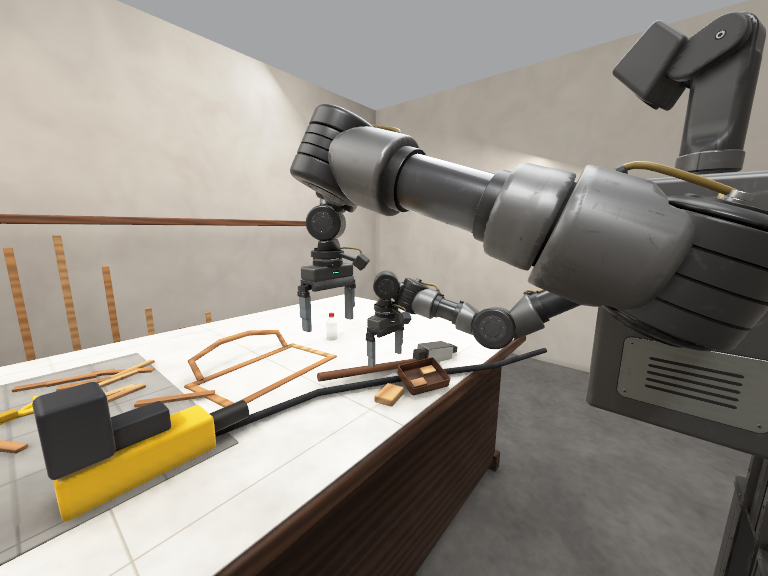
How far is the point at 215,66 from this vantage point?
2597 millimetres

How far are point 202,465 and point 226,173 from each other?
2.670m

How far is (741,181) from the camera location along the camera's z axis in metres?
0.288

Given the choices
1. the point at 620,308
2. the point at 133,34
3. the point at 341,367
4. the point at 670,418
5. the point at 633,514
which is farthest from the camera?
the point at 133,34

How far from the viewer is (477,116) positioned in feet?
10.684

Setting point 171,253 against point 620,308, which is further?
point 171,253

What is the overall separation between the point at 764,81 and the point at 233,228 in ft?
13.038

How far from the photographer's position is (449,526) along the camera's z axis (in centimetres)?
141.3

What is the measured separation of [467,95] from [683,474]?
3.458m

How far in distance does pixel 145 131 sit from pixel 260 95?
105.3 centimetres

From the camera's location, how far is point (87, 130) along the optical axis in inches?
81.60

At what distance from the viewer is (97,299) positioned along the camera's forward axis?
7.269ft

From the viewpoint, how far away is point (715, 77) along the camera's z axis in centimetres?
39.5

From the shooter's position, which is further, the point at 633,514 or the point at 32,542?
the point at 633,514

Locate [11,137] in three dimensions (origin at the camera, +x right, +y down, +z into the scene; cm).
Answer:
(-214.1, -86.5, 183.7)

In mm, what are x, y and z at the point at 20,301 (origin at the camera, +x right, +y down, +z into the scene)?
(-1972, 73, 1733)

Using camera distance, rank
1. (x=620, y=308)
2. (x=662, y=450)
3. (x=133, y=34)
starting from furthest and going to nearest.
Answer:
(x=133, y=34), (x=662, y=450), (x=620, y=308)

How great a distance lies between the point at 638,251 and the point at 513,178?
10.8cm

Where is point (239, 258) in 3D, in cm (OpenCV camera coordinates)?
(-133.3, -27.2, 294.7)

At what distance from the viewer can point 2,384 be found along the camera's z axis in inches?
40.86

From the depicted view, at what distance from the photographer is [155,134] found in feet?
7.708

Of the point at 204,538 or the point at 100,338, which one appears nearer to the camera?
the point at 204,538

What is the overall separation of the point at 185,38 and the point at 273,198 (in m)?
1.306
